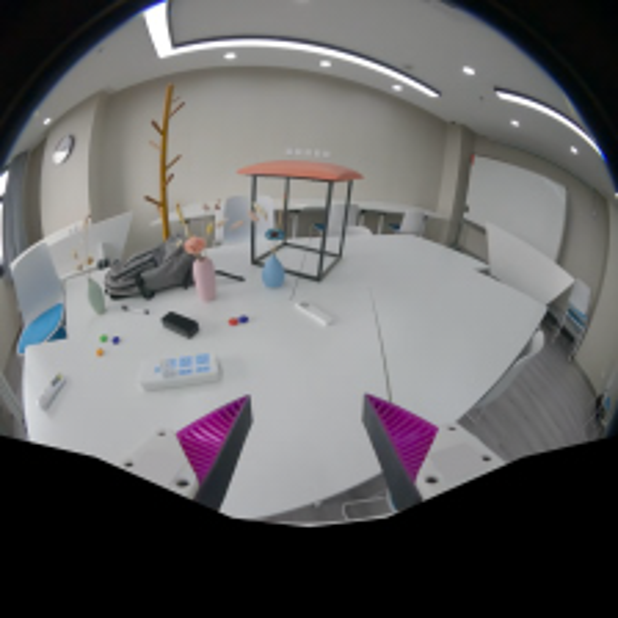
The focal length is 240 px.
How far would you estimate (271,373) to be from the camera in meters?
0.577

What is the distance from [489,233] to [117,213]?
4853 millimetres

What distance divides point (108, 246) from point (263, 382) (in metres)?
1.715

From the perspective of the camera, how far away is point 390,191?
336.3 cm

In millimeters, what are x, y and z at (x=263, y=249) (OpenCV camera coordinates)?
(-252, -321, 1285)

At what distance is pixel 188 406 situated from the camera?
46.0cm

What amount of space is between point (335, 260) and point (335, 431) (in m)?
0.873

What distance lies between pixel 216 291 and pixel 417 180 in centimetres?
394.8

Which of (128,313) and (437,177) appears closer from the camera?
(128,313)

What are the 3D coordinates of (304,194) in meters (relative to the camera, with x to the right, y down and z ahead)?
(-0.061, -1.512, 2.970)

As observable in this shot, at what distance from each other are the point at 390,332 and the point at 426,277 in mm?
601

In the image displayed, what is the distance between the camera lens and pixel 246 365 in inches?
23.24

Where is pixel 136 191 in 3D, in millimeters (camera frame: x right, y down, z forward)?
(-2085, -1404, 2066)

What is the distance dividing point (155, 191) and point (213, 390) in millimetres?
2818

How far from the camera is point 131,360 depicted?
1.766 feet

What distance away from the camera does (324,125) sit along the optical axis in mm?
2468

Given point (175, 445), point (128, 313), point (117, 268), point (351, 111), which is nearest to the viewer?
point (175, 445)

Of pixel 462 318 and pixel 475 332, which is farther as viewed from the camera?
pixel 462 318

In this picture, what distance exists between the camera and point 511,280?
221.6cm

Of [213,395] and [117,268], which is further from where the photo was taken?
[117,268]

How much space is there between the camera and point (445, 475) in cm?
6.1

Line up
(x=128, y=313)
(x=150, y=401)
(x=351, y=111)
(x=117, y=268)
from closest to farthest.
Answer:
(x=150, y=401) < (x=128, y=313) < (x=117, y=268) < (x=351, y=111)

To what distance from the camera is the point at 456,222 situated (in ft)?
12.237
